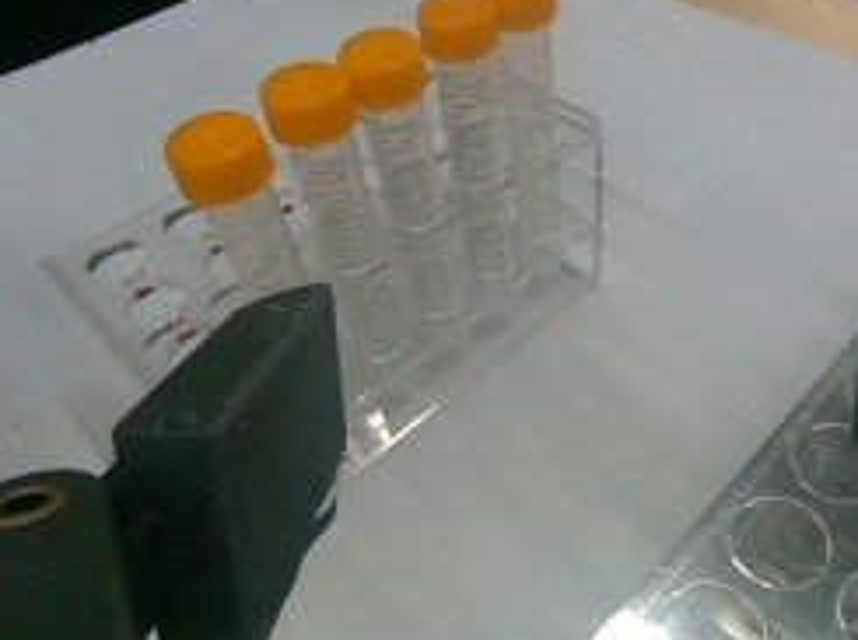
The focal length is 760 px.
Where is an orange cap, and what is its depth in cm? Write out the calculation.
Pixel: (218, 155)
Endpoints: (201, 115), (237, 199)
Span in the image = sqrt((237 - 201)^2 + (199 - 115)^2) = 91 px
True span ≈ 2.1 cm
Distance from the camera = focal length * true span / span in the image = 760 * 2.1 / 91 = 17.5 cm
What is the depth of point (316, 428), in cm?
9.4
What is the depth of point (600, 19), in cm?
43.6
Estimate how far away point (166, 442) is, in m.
0.070
